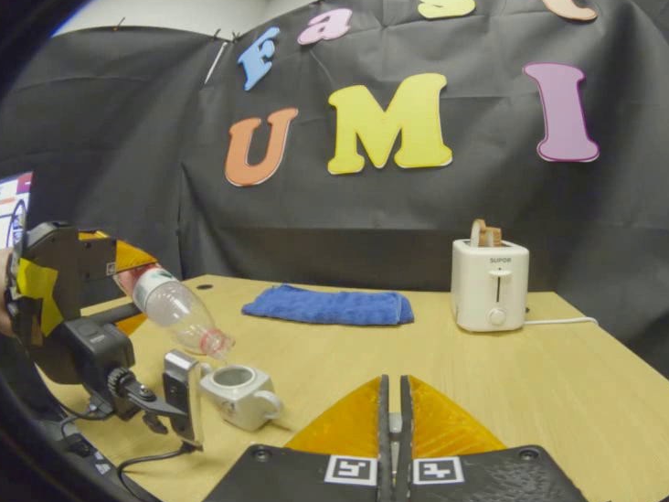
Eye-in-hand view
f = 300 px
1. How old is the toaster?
Can't tell from the photo.
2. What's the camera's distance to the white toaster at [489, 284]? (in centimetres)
42.1
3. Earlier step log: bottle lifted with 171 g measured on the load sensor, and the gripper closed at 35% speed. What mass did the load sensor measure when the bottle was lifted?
The load sensor measured 171 g.
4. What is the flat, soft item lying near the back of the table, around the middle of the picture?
It is a folded blue cloth.
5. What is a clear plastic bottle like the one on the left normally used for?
Holding and pouring drinks.
